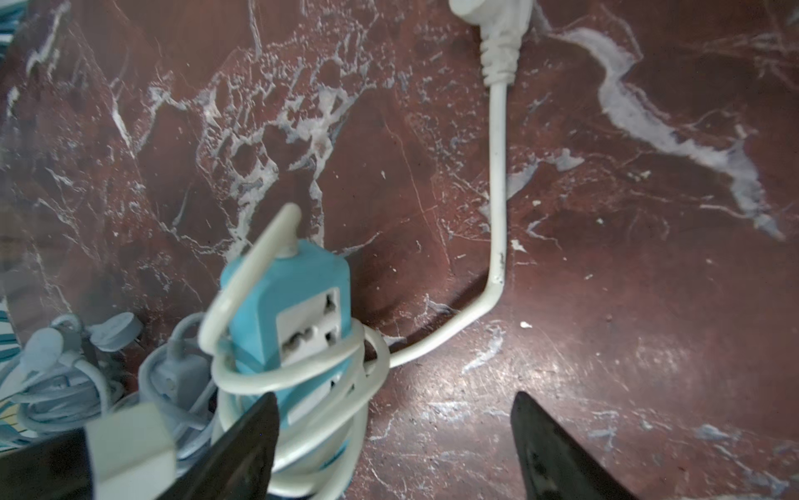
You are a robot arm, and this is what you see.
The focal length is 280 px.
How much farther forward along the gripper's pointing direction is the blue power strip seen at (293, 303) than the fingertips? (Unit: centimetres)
Around 3.5 centimetres to go.
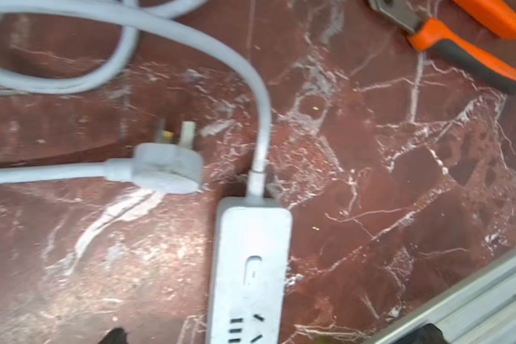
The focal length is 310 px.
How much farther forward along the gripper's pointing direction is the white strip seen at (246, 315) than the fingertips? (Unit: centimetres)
Around 7.3 centimetres to go.
